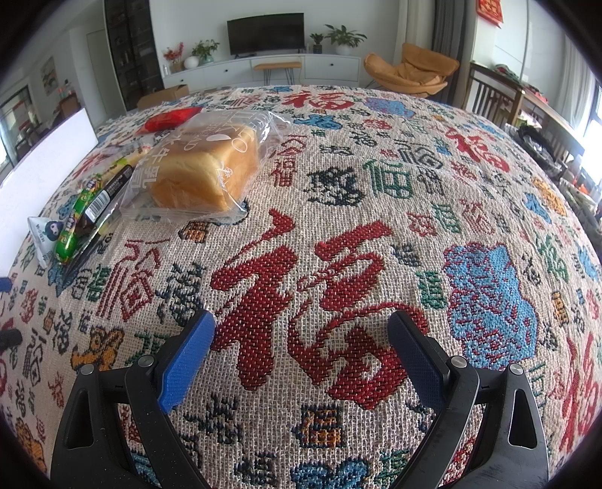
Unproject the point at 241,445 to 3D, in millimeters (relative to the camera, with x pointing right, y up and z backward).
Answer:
(-26, -89, -75)

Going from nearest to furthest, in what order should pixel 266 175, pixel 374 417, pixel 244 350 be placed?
1. pixel 374 417
2. pixel 244 350
3. pixel 266 175

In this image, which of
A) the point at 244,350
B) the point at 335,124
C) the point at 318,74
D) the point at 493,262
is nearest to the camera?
the point at 244,350

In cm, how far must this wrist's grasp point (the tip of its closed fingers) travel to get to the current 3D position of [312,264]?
2.9

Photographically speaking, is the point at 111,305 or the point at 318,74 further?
the point at 318,74

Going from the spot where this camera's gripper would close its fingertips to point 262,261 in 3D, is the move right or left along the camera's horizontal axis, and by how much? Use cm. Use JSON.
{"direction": "left", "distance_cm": 2.3}

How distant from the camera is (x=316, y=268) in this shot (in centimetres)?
13.4

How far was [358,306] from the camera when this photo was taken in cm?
11.8

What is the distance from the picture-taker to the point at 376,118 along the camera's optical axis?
0.278 m

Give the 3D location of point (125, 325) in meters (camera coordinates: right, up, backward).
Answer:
(-0.106, -0.047, -0.108)

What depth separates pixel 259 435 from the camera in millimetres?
78

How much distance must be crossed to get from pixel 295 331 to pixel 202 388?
56mm

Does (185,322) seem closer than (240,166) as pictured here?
Yes

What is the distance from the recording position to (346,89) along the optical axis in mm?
385

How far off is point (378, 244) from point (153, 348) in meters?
0.148

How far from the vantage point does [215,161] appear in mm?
132

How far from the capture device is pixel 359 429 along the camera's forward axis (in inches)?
3.11

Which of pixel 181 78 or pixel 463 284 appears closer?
pixel 463 284

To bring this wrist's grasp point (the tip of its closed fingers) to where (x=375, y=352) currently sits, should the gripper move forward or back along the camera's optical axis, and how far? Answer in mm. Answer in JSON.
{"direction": "back", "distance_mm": 27}

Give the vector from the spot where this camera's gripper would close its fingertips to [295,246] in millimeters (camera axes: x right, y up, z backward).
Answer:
(-3, 38, -14)

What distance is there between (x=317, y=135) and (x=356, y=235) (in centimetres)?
14.8

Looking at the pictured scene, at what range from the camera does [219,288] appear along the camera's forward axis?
0.126 metres

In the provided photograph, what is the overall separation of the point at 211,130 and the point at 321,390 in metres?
0.177

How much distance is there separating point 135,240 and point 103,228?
5.8cm

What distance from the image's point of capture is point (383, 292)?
0.122 metres

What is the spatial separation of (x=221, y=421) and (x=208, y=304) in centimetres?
6.4

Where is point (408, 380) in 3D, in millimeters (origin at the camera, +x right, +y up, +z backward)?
(54, -64, -91)
